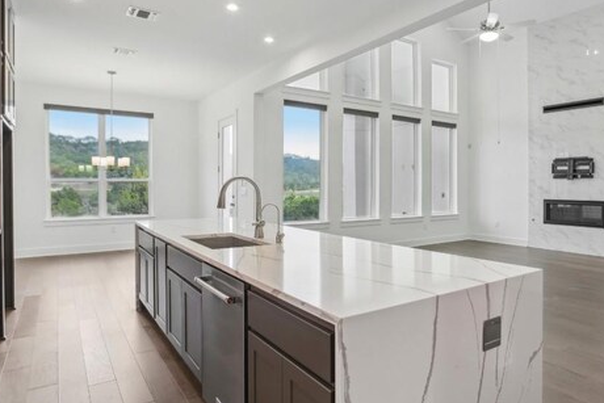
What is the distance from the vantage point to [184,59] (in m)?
5.81

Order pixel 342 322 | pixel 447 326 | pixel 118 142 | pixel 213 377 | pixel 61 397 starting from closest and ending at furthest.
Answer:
pixel 342 322 → pixel 447 326 → pixel 213 377 → pixel 61 397 → pixel 118 142

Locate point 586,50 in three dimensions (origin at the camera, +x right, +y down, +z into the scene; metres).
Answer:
(4.85, -2.58, 6.64)

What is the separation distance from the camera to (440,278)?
158 cm

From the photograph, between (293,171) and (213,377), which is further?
(293,171)

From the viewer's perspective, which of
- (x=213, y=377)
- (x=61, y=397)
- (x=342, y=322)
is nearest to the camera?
(x=342, y=322)

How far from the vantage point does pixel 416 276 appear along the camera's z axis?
1.62 meters

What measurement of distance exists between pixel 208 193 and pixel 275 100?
2.53 m

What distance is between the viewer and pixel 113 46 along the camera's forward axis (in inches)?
209

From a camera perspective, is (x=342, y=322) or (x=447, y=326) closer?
(x=342, y=322)

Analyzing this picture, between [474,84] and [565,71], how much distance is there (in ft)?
6.63

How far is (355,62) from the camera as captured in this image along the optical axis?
7461 mm

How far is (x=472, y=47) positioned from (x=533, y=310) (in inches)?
334

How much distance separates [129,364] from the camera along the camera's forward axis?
2.98 m

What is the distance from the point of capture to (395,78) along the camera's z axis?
26.3 ft

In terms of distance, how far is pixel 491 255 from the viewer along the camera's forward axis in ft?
22.2

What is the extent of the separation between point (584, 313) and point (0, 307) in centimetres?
497

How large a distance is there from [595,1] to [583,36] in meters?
0.54

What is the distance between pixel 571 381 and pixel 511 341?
1342mm

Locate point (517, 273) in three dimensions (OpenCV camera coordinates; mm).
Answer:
(874, 291, 1617)

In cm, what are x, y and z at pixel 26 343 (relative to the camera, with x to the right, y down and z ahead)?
(-210, 109, 343)

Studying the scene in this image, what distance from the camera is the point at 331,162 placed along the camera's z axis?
700cm

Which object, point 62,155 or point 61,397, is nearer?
point 61,397
